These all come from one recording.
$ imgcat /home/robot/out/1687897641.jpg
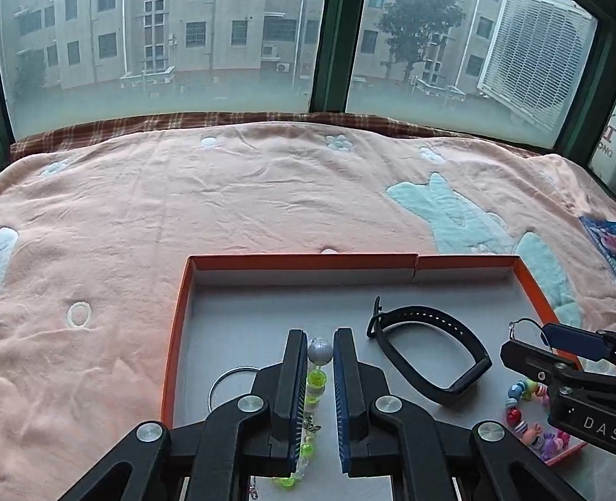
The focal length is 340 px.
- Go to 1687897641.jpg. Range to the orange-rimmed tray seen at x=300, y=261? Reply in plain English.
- The orange-rimmed tray seen at x=300, y=261 has a depth from the camera of 0.255 meters.
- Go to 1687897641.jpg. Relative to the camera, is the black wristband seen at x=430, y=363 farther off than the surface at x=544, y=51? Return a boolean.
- False
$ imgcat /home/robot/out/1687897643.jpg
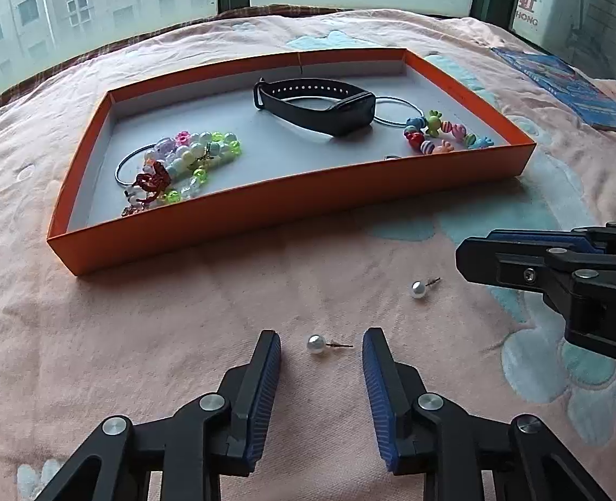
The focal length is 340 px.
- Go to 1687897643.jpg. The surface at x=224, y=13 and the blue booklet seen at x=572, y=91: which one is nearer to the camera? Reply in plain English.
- The nearer to the camera, of the surface at x=224, y=13 and the blue booklet seen at x=572, y=91, is the blue booklet seen at x=572, y=91.
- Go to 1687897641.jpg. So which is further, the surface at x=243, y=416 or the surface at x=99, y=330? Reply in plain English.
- Of the surface at x=243, y=416 and the surface at x=99, y=330, the camera is farther from the surface at x=99, y=330.
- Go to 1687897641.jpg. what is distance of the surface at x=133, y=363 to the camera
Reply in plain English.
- Relative to the camera, the surface at x=133, y=363 sits at a depth of 0.201 meters.
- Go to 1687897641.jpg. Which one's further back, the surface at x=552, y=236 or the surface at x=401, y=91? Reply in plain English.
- For the surface at x=552, y=236 versus the surface at x=401, y=91, the deeper object is the surface at x=401, y=91.
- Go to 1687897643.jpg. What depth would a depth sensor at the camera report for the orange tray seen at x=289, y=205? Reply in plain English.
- The orange tray seen at x=289, y=205 sits 0.161 meters from the camera.
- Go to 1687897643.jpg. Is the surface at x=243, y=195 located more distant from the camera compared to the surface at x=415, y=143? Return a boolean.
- False
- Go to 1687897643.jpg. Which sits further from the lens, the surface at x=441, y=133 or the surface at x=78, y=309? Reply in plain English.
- As for the surface at x=78, y=309 and the surface at x=441, y=133, the farther away is the surface at x=441, y=133.
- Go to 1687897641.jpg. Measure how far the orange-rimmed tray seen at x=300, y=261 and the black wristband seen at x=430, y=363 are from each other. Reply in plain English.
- The direct distance between the orange-rimmed tray seen at x=300, y=261 and the black wristband seen at x=430, y=363 works out to 0.125 meters.
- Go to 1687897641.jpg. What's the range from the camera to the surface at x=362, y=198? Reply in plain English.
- Measured from the camera, the surface at x=362, y=198 is 0.374 meters away.
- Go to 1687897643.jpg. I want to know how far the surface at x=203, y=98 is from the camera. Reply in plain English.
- As far as I can tell, the surface at x=203, y=98 is 0.269 meters from the camera.
